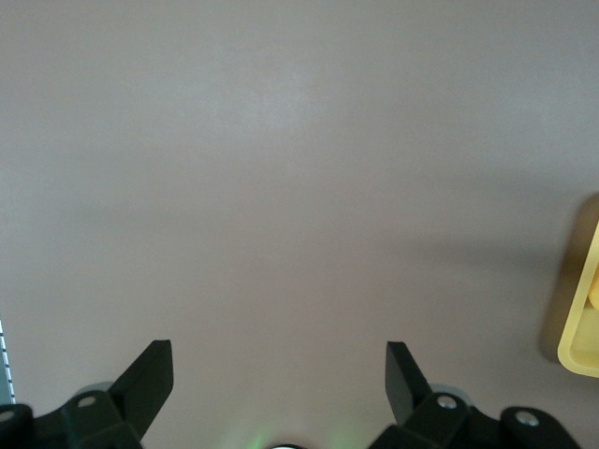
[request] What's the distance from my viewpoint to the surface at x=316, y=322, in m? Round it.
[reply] 0.60
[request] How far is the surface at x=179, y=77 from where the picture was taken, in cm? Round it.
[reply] 55
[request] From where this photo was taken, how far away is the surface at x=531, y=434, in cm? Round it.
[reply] 9
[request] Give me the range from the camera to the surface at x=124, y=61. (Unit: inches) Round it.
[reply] 22
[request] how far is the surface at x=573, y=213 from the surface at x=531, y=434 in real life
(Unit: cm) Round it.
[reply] 50
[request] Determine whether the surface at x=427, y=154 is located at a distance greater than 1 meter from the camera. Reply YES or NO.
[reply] NO
